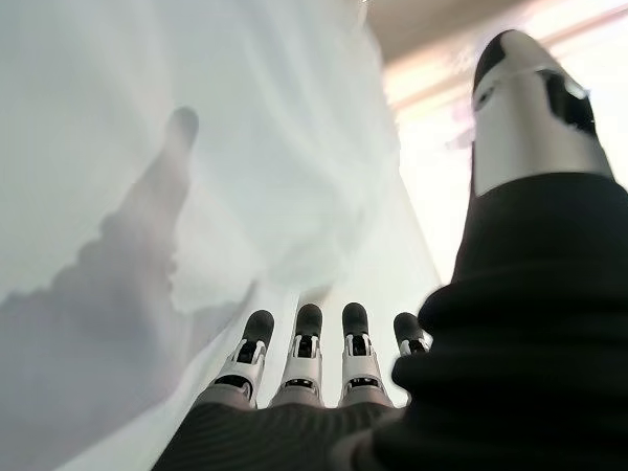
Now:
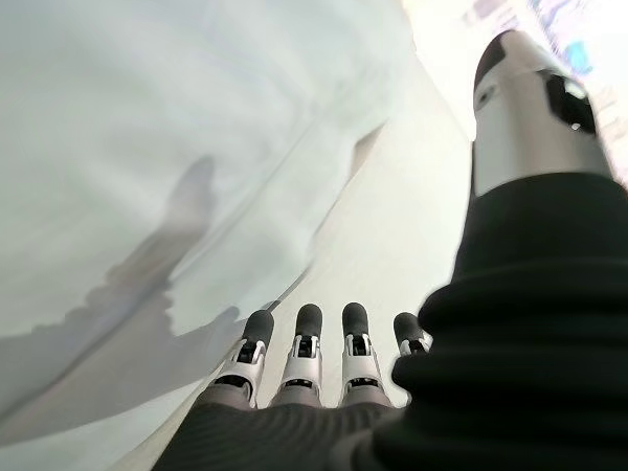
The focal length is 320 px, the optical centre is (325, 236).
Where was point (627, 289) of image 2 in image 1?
on the gripper
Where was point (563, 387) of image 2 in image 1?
on the gripper
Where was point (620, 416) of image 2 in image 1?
on the gripper
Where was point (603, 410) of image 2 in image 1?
on the gripper
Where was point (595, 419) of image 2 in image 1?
on the gripper
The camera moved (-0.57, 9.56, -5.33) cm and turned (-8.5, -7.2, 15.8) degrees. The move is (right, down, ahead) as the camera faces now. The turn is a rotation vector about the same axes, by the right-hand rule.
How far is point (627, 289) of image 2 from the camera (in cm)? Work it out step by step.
In image 1: it moves with the camera, so can't triangulate
Depth by eye ≈ 4.5 cm
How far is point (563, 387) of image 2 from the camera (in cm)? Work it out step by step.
In image 1: it moves with the camera, so can't triangulate
Depth by eye ≈ 4.3 cm
